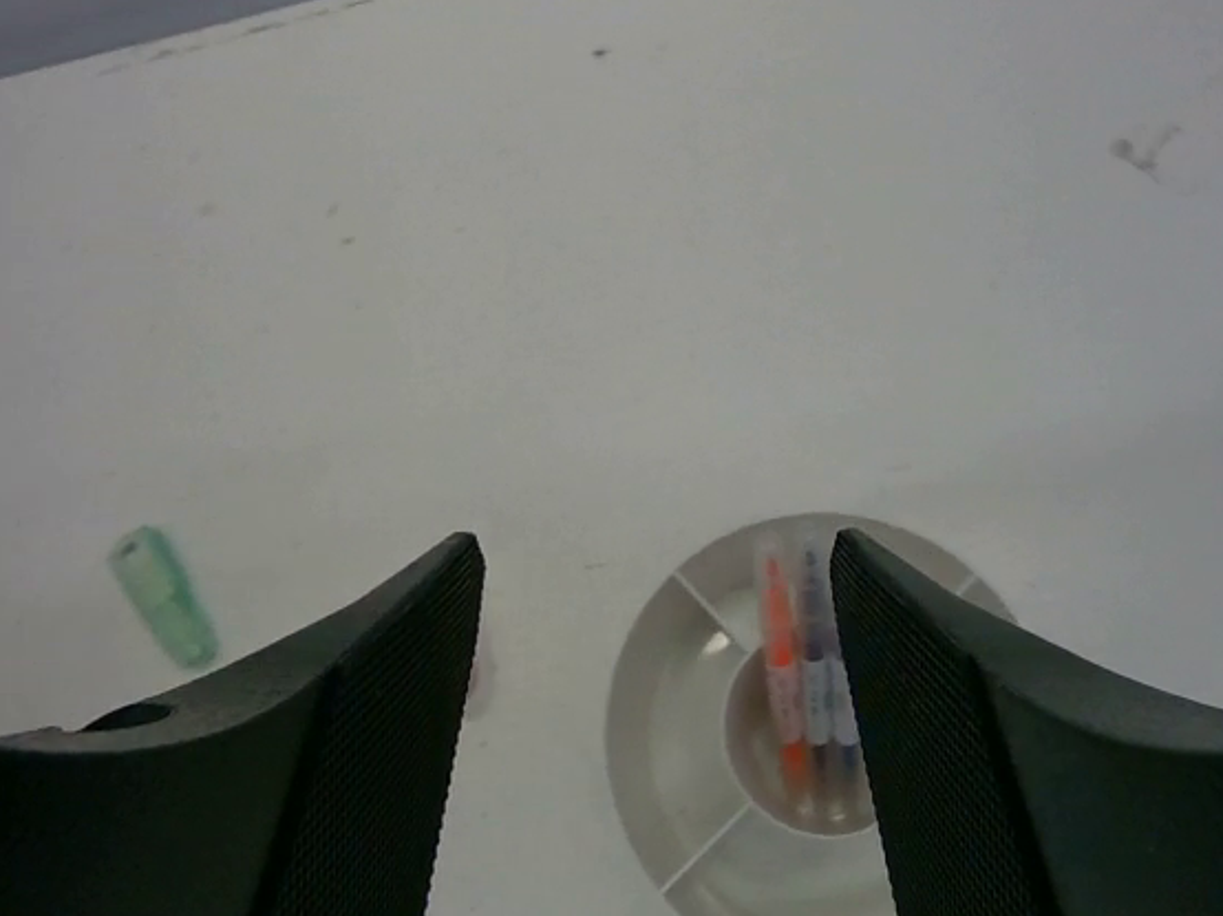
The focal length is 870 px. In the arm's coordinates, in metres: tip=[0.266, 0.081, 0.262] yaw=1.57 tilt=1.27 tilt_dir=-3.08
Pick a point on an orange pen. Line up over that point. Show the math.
Orange pen: pixel (778, 656)
Where the gripper would land: (747, 643)
Error right in the image: about 0.010 m
Error up in the image: about -0.004 m
Image right, in the arm's axes = (cos(yaw), sin(yaw)) = (cos(1.57), sin(1.57)) = (0.001, 1.000)
Image up, in the arm's axes = (-sin(yaw), cos(yaw)) = (-1.000, 0.001)
Move = error right * image right + error up * image up = 0.010 * (0.001, 1.000) + (-0.004) * (-1.000, 0.001) = (0.004, 0.010) m
New position = tip + move = (0.266, 0.081) + (0.004, 0.010) = (0.270, 0.091) m
Length of the move = sqrt(0.004^2 + 0.010^2) = 0.011 m
Lined up to begin with (within 0.02 m)? 0.011 < 0.02, so yes
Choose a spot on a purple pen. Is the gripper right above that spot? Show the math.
Purple pen: pixel (822, 661)
Where the gripper would land: (747, 643)
Error right in the image: about 0.023 m
Error up in the image: about -0.006 m
Image right, in the arm's axes = (cos(yaw), sin(yaw)) = (cos(1.57), sin(1.57)) = (0.001, 1.000)
Image up, in the arm's axes = (-sin(yaw), cos(yaw)) = (-1.000, 0.001)
Move = error right * image right + error up * image up = 0.023 * (0.001, 1.000) + (-0.006) * (-1.000, 0.001) = (0.006, 0.023) m
New position = tip + move = (0.266, 0.081) + (0.006, 0.023) = (0.272, 0.104) m
Length of the move = sqrt(0.006^2 + 0.023^2) = 0.024 m
Lined up (within 0.02 m)? 0.024 >= 0.02, so no
